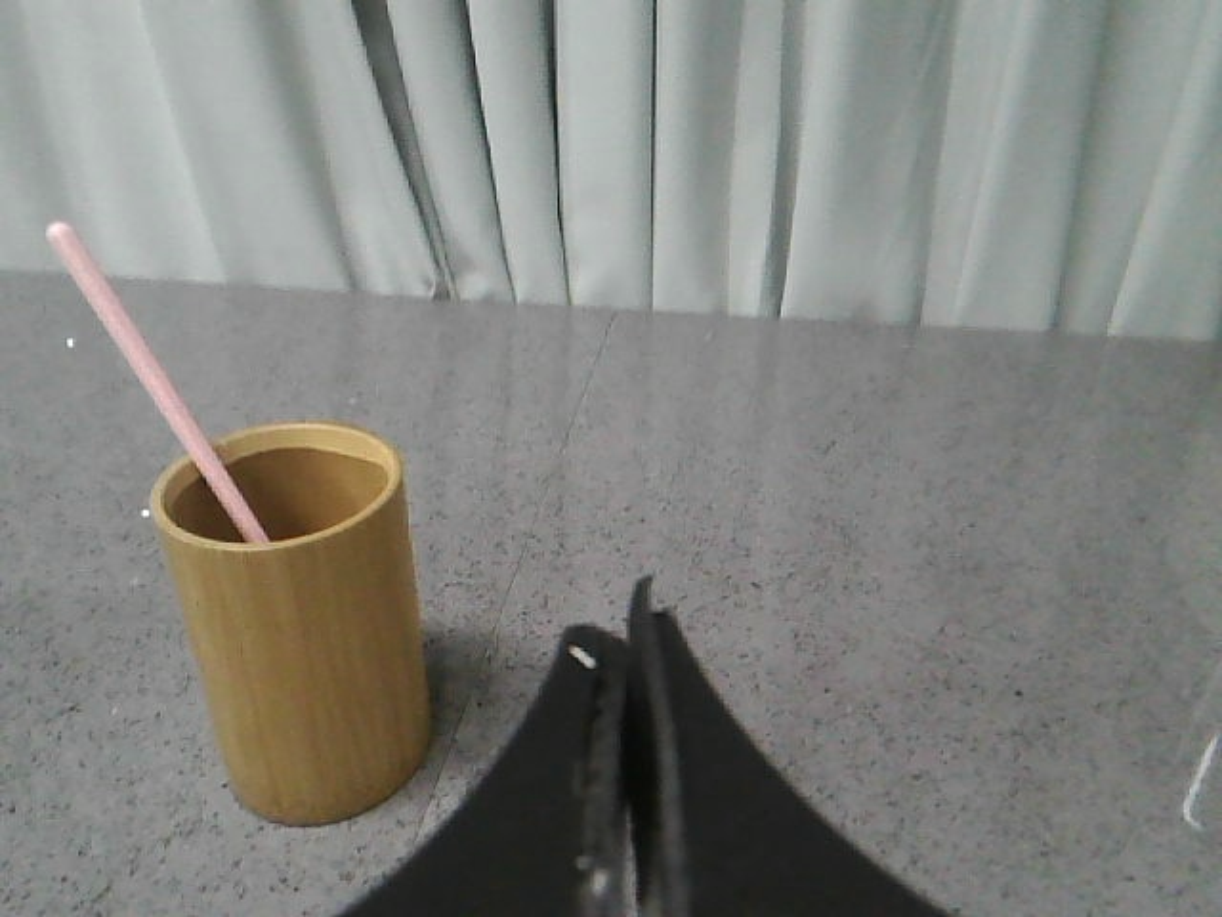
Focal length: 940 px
Taking its longest dimension, the tan bamboo cup measures about fifteen centimetres.
The tan bamboo cup lies at roughly thirty-one centimetres from the camera.
The segment joining the pale pink chopstick at (153, 381) and the tan bamboo cup at (294, 621) has a length of ten centimetres.
The distance from the camera to the pale pink chopstick is thirty-two centimetres.
